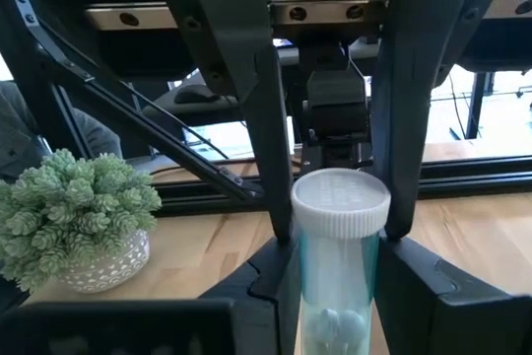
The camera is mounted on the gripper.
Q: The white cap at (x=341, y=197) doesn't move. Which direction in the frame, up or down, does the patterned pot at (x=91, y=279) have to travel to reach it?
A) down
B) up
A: B
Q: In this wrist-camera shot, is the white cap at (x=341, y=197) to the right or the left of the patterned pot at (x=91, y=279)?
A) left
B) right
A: B
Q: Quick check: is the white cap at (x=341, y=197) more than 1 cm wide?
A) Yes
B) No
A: A
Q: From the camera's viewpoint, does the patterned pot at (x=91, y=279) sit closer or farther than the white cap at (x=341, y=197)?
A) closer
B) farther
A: B
